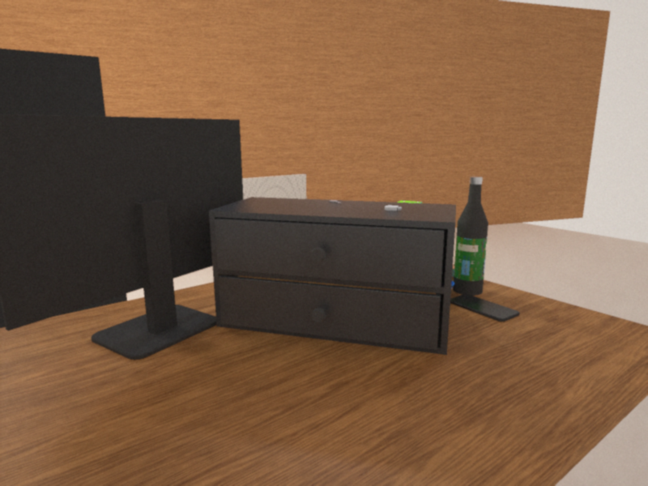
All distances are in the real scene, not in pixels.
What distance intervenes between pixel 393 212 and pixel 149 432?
22.35 inches

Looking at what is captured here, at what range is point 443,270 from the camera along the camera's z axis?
93.3 centimetres

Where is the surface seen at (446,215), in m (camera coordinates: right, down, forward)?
(0.236, -0.054, 0.869)

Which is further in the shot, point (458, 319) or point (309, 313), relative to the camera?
point (458, 319)

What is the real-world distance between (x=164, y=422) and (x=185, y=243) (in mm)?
429

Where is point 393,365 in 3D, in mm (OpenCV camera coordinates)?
(126, 223, 821)

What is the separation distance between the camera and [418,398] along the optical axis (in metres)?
0.721

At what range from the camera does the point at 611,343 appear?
2.965 feet

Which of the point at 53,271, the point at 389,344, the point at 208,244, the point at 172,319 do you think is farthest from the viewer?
the point at 208,244

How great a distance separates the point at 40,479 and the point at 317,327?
0.501 m

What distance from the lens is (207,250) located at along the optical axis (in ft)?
3.448

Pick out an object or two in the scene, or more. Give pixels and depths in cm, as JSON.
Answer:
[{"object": "phone", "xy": [484, 308], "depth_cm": 106.3}, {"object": "bottle", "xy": [471, 244], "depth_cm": 113.6}, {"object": "monitor", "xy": [111, 218], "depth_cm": 84.5}]

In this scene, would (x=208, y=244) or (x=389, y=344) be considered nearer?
(x=389, y=344)

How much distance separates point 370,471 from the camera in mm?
566

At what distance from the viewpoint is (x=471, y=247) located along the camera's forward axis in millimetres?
1138

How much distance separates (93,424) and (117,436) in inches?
2.16

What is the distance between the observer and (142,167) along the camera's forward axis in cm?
88.4

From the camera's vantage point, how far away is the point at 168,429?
0.648 m
